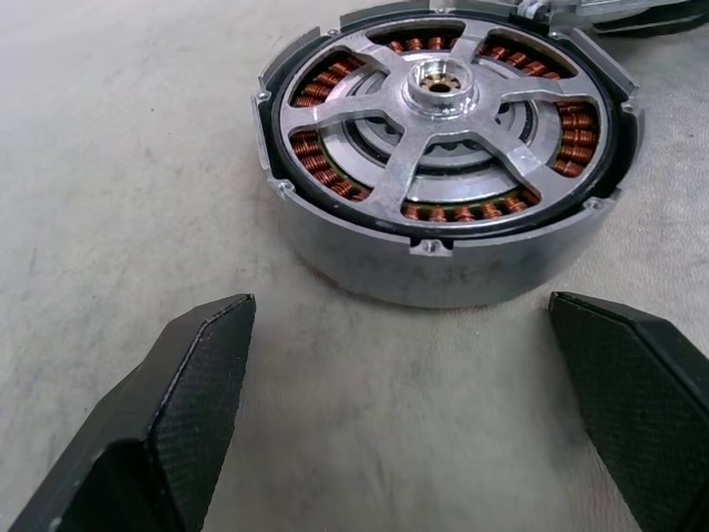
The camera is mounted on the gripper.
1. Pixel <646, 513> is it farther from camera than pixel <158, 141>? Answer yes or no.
no
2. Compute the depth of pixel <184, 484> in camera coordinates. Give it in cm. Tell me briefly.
Approximately 6.2 cm.
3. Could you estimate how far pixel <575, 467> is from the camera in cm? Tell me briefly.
Estimated at 7.0 cm.
